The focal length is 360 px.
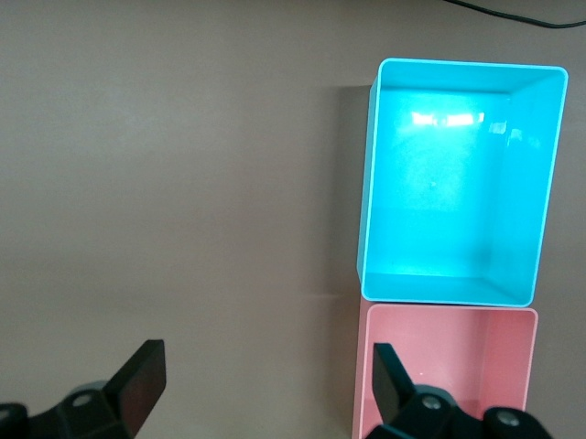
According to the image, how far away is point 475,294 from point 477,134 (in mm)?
248

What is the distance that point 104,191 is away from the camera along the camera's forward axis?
22.50 inches

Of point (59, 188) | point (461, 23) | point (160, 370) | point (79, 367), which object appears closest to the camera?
point (160, 370)

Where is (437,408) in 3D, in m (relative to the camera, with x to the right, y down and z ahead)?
(0.041, 0.054, 0.101)

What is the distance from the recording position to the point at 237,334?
0.61 metres

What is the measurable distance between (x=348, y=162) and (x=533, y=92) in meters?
0.28

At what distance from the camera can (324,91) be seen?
54.5 cm

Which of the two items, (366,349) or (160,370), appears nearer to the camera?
(160,370)

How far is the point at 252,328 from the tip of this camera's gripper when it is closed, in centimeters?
46.3

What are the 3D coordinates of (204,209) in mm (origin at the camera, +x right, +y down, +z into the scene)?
(-147, -18, 575)

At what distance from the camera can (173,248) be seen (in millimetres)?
585

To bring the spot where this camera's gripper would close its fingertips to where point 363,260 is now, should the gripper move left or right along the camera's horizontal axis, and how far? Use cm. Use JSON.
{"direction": "right", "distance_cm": 10.7}

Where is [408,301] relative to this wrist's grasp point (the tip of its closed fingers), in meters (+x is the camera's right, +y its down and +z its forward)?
(0.168, 0.052, 0.327)

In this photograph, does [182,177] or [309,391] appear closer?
[182,177]

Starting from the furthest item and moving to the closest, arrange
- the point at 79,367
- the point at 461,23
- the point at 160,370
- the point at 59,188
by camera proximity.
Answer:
the point at 79,367
the point at 59,188
the point at 461,23
the point at 160,370

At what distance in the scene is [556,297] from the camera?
592 mm

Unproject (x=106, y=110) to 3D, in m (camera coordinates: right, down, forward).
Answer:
(-0.296, -0.174, 0.552)

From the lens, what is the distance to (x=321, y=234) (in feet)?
1.90

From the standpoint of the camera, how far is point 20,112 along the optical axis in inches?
21.79

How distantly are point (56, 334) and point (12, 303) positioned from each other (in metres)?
0.09

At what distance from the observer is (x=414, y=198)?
1.878 feet

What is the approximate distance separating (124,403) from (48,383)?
67.5 centimetres

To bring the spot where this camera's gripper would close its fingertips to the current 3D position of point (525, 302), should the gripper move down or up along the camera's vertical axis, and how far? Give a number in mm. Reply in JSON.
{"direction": "down", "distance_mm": 55}

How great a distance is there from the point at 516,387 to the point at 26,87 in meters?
0.88

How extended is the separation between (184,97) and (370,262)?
397mm

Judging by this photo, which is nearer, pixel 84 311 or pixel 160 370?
pixel 160 370

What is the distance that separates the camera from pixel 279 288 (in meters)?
0.59
